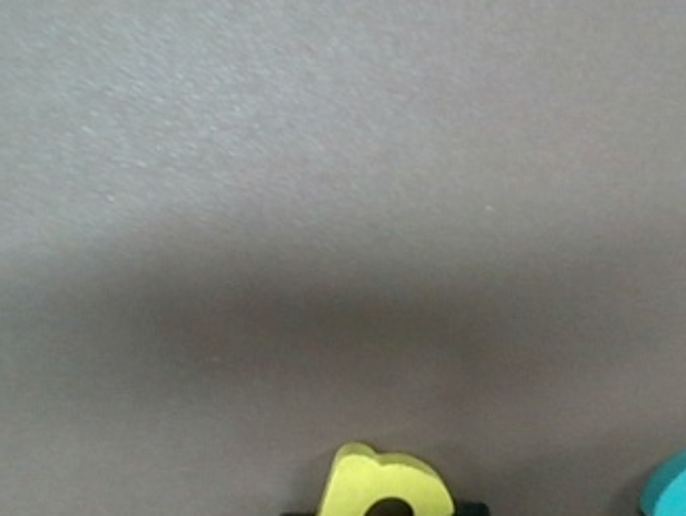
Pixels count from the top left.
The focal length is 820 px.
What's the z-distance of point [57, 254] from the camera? 150 millimetres
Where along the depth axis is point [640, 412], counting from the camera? 158 millimetres
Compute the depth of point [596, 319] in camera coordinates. 156 millimetres
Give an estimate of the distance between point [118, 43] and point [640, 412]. 121 millimetres
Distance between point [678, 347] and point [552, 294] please 29 millimetres
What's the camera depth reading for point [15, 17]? 146 millimetres
